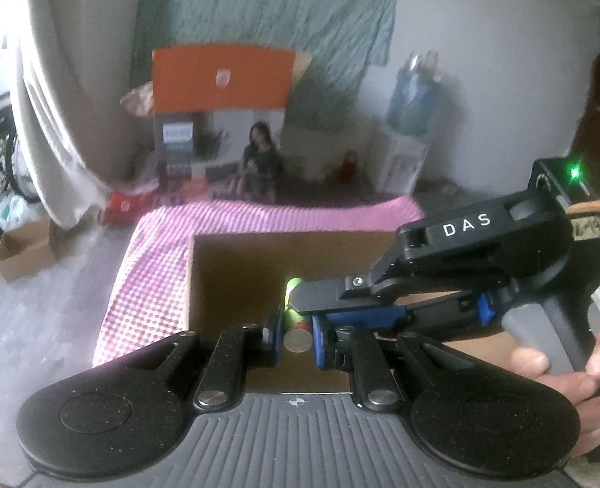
Prompt: Estimate depth: the box @ (236,278). In centimetres, please.
Response: 29.6 centimetres

Prompt: Give me the range from the camera to the orange carton @ (221,80). In centimetres, please.
Response: 69.9 centimetres

Prompt: Calculate the distance from the orange carton @ (221,80) to the pink checked cloth @ (152,270). In centimetres, please.
Response: 61.3 centimetres

Prompt: Quick check: how far is the box @ (236,278) from the green tube @ (295,320)? In centimetres, please.
Response: 17.6 centimetres

Prompt: Depth of the pink checked cloth @ (152,270) from the viewer? In centimetres, please.
Response: 34.2 centimetres

Prompt: What's the spatial distance between point (483,180) and point (108,147)? In centimetres, please.
Response: 234.3 centimetres

Prompt: Can you tell me which is farther away, point (410,217) or the green tube @ (295,320)?
Response: point (410,217)

